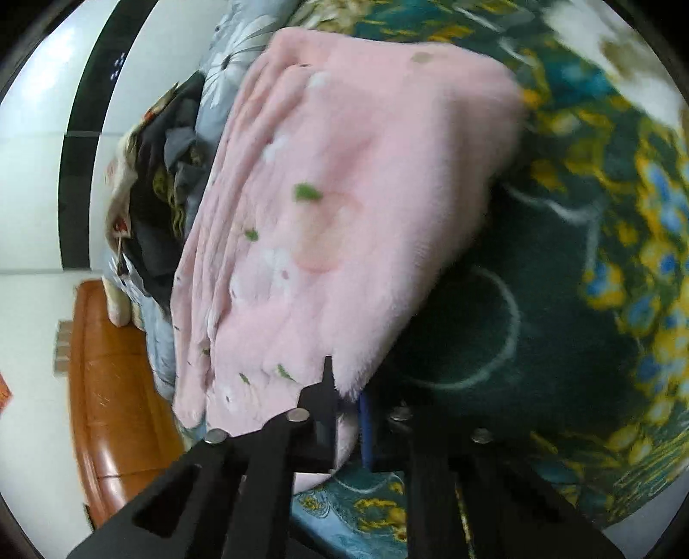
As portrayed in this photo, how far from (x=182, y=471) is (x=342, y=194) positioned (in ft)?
0.40

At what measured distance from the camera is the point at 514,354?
0.09 metres

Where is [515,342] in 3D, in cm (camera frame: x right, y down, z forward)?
(6.5, 1.8, 8.5)

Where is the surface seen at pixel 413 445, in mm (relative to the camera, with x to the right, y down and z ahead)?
(19, 41, 63)

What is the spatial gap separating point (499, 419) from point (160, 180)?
0.53 metres

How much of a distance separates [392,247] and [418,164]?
0.101ft

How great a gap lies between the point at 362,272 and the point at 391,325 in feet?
0.08

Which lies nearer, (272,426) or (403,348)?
(272,426)

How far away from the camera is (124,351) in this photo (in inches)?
41.33

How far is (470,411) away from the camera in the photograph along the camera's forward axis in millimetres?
97

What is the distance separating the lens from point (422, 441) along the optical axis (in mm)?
65

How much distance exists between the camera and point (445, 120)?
0.07 m

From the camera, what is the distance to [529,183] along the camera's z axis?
76 millimetres

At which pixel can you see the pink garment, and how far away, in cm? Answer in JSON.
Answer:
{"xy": [336, 206], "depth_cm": 11.6}

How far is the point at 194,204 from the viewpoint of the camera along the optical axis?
0.38 meters

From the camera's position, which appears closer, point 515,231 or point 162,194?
point 515,231

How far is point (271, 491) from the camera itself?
0.159ft

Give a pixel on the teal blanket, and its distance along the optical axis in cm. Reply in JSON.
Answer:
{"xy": [538, 301], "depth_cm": 7.8}

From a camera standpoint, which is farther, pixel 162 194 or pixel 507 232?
pixel 162 194
